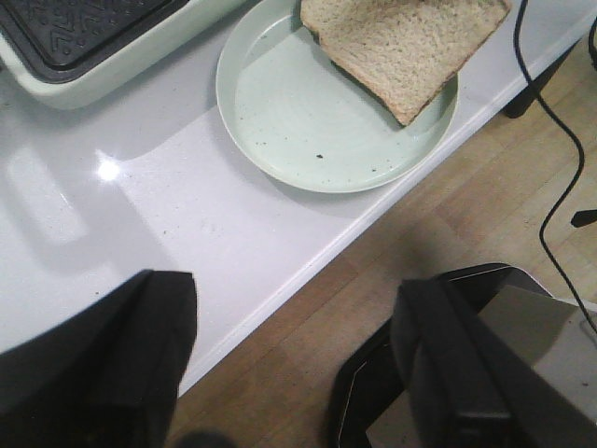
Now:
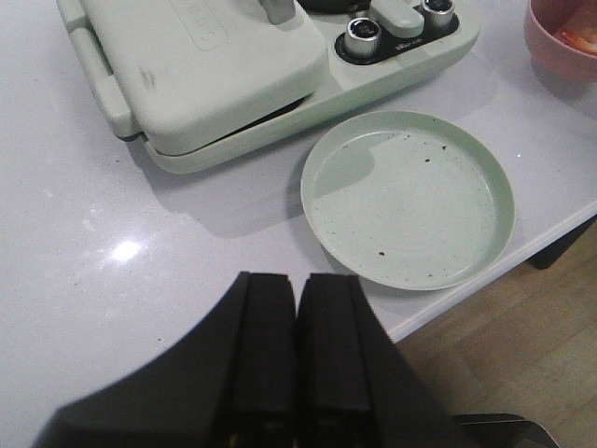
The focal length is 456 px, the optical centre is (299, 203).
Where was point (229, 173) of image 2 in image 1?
[136, 94]
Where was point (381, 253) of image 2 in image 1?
[319, 156]
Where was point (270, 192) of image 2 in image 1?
[188, 108]
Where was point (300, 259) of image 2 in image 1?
[233, 178]
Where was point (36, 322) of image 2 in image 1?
out of view
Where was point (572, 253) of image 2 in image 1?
[545, 95]
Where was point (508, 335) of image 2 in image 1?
[487, 189]
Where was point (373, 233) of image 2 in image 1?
[308, 135]
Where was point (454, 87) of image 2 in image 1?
out of view
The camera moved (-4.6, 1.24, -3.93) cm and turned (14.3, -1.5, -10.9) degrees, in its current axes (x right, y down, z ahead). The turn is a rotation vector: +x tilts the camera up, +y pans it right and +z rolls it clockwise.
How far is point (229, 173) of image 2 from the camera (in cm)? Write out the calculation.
Match in image 1: (136, 94)
Lens distortion: small
Without the rotation = (136, 94) rotated by (-14.3, 1.5, 10.9) degrees = (167, 183)
Shift in x = 167 - 229 = -62 px
Pixels from centre = 167 - 299 = -132 px
Depth = (focal length * move right - pixels from centre * move ahead) / shift = (456 * (-4.6) - (-132) * (-3.93)) / (-62) = (-2097.6 - 518.76) / (-62) = -2616.36 / (-62) = 42.2 cm
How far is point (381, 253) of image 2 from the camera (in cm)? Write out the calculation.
Match in image 1: (319, 156)
Lens distortion: small
Without the rotation = (319, 156) rotated by (-14.3, 1.5, 10.9) degrees = (329, 276)
Shift in x = 329 - 381 = -52 px
Pixels from centre = 329 - 299 = 30 px
Depth = (focal length * move right - pixels from centre * move ahead) / shift = (456 * (-4.6) - 30 * (-3.93)) / (-52) = (-2097.6 - (-117.9)) / (-52) = -1979.7 / (-52) = 38.1 cm
